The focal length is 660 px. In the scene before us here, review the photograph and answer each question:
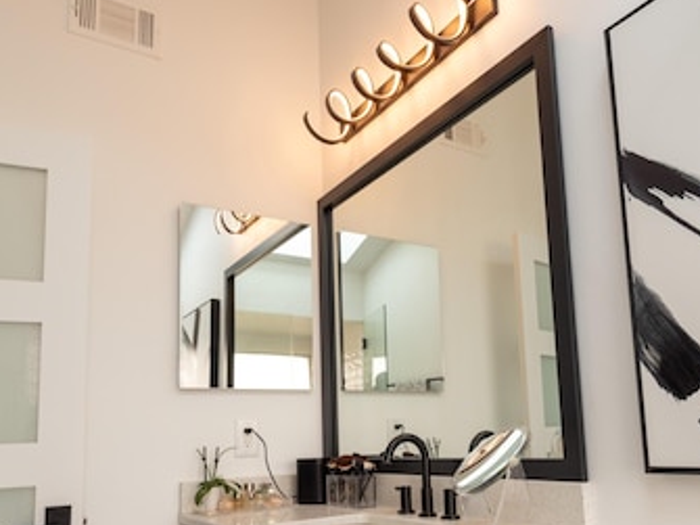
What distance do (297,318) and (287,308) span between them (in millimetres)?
55

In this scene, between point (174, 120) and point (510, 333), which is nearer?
point (510, 333)

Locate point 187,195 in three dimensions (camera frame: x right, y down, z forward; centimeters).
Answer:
(-56, -23, 240)

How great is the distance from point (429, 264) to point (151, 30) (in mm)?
1335

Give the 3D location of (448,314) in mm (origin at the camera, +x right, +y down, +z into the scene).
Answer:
(289, 155, 1913)

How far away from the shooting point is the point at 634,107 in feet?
4.50

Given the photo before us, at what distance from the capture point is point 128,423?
212 centimetres

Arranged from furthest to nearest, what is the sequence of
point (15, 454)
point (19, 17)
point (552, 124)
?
1. point (19, 17)
2. point (15, 454)
3. point (552, 124)

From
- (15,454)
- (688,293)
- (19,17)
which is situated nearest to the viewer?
(688,293)

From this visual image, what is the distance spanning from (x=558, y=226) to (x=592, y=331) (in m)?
0.26

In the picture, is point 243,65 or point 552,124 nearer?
point 552,124

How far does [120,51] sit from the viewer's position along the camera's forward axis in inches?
95.0

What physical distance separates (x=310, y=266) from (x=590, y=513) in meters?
1.45

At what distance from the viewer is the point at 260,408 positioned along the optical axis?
7.63 feet

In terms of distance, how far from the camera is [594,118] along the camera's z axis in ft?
4.92

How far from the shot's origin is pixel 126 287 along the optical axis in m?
2.22

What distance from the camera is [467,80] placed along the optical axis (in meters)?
1.94

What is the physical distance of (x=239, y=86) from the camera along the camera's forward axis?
2.61 metres

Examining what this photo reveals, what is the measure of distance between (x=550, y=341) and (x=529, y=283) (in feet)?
0.54

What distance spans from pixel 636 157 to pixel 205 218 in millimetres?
1508

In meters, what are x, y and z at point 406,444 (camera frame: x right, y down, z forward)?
(0.18, 0.57, 2.03)

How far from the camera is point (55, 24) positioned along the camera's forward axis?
91.7 inches
